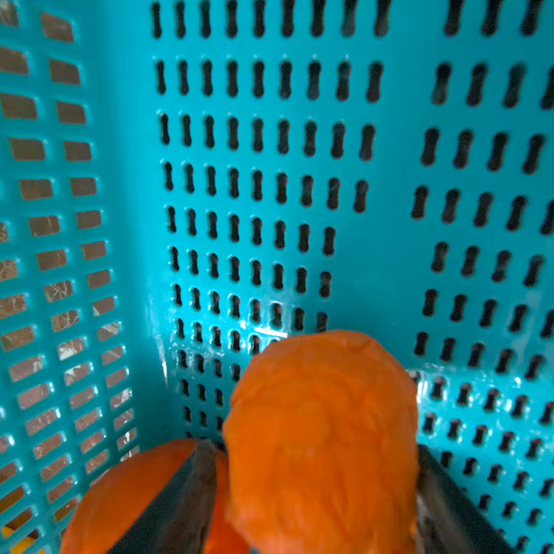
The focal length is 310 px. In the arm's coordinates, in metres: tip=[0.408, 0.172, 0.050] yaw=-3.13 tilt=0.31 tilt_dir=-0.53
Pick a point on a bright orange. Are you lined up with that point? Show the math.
Bright orange: at (319, 431)
Spot straight below the gripper: (330, 392)
Gap right in the image ≈ 0.006 m, ignoring height (the point only appears left of the landing spot because of the viewpoint)
Gap up in the image ≈ 0.023 m, ignoring height (the point only appears below the landing spot because of the viewpoint)
Image right, in the arm's axes = (cos(yaw), sin(yaw)) = (cos(-3.13), sin(-3.13)) = (-1.000, -0.012)
Image up, in the arm's axes = (-sin(yaw), cos(yaw)) = (0.012, -1.000)
Move = gap right × image right + gap up × image up = 0.006 × (-1.000, -0.012) + 0.023 × (0.012, -1.000) = (-0.006, -0.023) m
Goal = tip + move = (0.408, 0.172) + (-0.006, -0.023) = (0.402, 0.149) m
Length of the move = √((-0.006)² + (-0.023)²) = 0.024 m
Lined up (within 0.02 m)? 0.024 ≥ 0.02, so no
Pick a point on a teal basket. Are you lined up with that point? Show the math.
Teal basket: at (168, 183)
Spot straight below the gripper: (330, 392)
Gap right in the image ≈ -0.062 m
Gap up in the image ≈ 0.073 m
Image right, in the arm's axes = (cos(yaw), sin(yaw)) = (cos(-3.13), sin(-3.13)) = (-1.000, -0.012)
Image up, in the arm's axes = (-sin(yaw), cos(yaw)) = (0.012, -1.000)
Move = gap right × image right + gap up × image up = -0.062 × (-1.000, -0.012) + 0.073 × (0.012, -1.000) = (0.063, -0.072) m
Goal = tip + move = (0.408, 0.172) + (0.063, -0.072) = (0.471, 0.100) m
Length of the move = √(0.063² + (-0.072)²) = 0.096 m
Lined up (within 0.02 m)? 0.096 ≥ 0.02, so no
